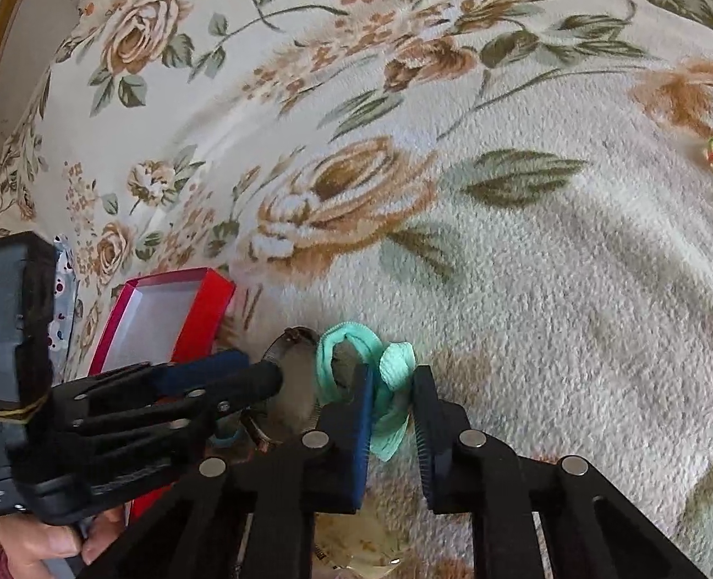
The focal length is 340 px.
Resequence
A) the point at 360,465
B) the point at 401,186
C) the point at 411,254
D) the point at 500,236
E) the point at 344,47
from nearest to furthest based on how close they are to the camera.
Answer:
the point at 360,465
the point at 500,236
the point at 411,254
the point at 401,186
the point at 344,47

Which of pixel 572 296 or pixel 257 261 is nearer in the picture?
pixel 572 296

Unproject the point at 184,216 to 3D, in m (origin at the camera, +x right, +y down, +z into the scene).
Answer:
(-0.225, -0.093, 0.392)

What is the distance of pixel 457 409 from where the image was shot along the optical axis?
0.302ft

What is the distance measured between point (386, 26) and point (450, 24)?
0.256ft

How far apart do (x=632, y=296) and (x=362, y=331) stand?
0.10 meters

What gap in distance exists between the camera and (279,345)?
17.1 centimetres

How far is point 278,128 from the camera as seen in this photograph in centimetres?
32.6

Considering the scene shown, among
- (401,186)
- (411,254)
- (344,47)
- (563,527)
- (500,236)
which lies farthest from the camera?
(344,47)

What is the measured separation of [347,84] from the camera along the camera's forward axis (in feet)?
0.94

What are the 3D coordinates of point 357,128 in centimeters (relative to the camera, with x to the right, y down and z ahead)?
(-0.1, -12.3, 23.9)

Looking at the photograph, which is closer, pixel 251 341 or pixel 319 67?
pixel 251 341

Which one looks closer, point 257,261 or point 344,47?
point 257,261

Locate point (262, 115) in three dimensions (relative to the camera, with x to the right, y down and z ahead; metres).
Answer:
(-0.120, -0.212, 0.368)

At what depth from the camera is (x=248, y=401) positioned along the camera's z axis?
14.6 cm

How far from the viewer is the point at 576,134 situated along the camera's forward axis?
131 millimetres

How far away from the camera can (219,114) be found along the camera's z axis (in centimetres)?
38.6

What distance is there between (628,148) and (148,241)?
0.56 m

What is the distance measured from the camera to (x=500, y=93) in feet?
0.57

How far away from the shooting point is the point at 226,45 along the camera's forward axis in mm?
323

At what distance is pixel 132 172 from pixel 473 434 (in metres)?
0.58

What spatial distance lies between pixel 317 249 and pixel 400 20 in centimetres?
28.6

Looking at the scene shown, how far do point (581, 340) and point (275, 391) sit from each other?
0.14 m
